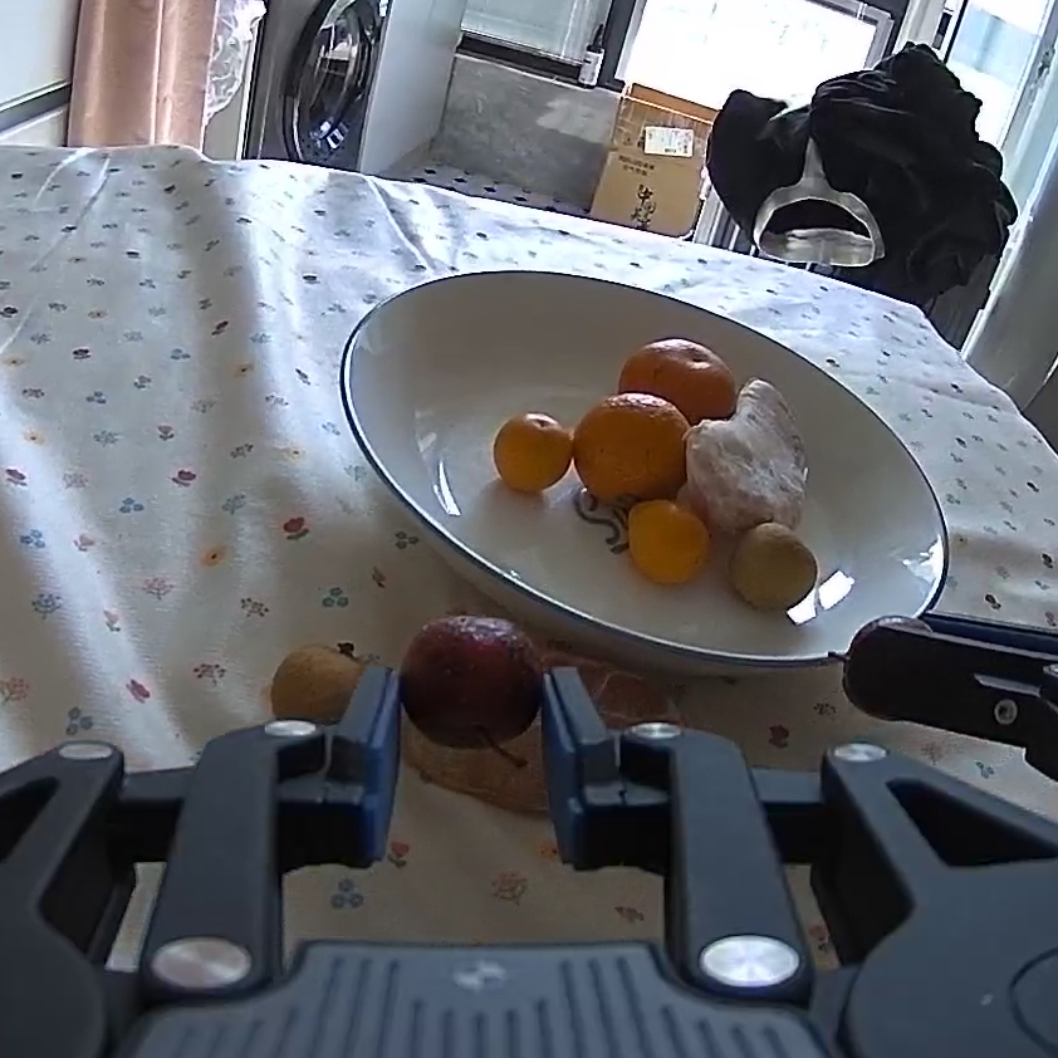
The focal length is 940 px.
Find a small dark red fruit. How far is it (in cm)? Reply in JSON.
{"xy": [469, 670], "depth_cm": 14.6}
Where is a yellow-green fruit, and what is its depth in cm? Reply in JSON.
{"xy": [775, 573], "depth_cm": 27.4}
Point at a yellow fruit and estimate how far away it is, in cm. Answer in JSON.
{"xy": [532, 449], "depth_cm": 29.7}
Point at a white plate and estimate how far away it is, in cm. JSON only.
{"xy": [440, 363], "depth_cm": 32.9}
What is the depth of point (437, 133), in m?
2.837
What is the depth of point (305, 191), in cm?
49.6
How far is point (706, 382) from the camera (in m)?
0.327
